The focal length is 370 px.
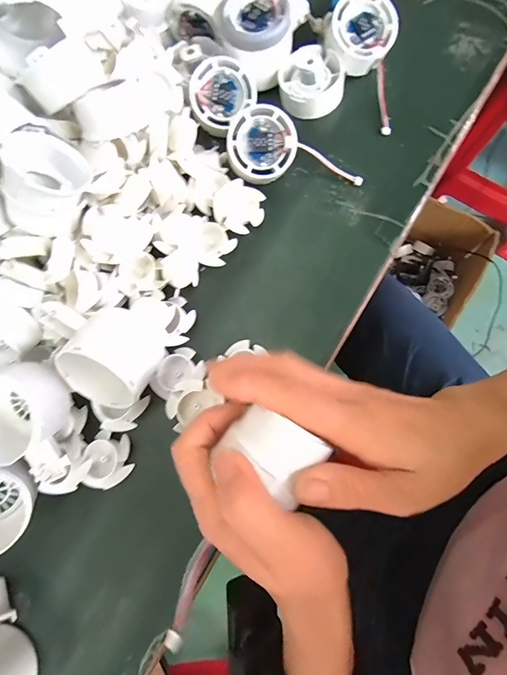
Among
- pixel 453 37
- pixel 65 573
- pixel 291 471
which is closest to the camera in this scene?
pixel 291 471

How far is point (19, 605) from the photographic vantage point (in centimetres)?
26.2

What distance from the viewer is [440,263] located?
92.9 cm

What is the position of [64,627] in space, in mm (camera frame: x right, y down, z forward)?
(-137, 210, 267)

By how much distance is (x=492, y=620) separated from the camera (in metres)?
0.223

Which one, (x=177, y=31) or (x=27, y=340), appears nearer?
(x=27, y=340)

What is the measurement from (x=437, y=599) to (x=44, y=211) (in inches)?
16.95

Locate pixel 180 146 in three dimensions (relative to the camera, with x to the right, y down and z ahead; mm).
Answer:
(-61, -159, 305)

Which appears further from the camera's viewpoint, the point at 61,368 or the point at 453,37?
the point at 453,37

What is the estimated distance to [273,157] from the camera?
11.81 inches

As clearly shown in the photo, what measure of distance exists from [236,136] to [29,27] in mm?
161

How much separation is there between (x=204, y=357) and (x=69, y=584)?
0.637 ft

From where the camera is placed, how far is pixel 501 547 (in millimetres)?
258

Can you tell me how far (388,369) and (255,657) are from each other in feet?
1.155

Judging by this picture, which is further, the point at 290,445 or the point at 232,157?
the point at 232,157

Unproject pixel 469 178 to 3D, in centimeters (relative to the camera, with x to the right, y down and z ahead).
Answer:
(53.0, -38.9, 90.3)

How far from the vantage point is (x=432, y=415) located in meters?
0.203

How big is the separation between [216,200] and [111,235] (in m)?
0.088

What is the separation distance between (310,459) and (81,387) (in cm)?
17.3

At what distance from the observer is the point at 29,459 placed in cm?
25.9

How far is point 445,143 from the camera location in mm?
309

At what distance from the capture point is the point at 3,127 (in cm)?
23.6

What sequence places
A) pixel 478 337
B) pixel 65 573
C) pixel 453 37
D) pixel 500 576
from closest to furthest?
pixel 500 576
pixel 65 573
pixel 453 37
pixel 478 337
